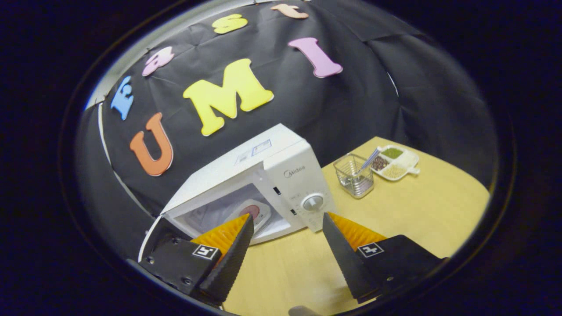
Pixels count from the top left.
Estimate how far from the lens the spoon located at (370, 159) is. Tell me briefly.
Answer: The camera is separated from the spoon located at (370, 159) by 29.8 centimeters.
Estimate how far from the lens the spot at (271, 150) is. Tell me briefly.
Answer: The camera is separated from the spot at (271, 150) by 26.2 centimeters.
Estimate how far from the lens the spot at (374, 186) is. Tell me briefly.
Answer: The camera is separated from the spot at (374, 186) by 34.9 centimeters.
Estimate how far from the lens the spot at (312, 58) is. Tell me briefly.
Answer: The camera is separated from the spot at (312, 58) by 48.6 centimeters.
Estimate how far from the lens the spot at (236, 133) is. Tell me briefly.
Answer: The camera is separated from the spot at (236, 133) by 57.6 centimeters.
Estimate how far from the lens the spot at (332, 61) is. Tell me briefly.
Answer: The camera is separated from the spot at (332, 61) by 49.5 centimeters.
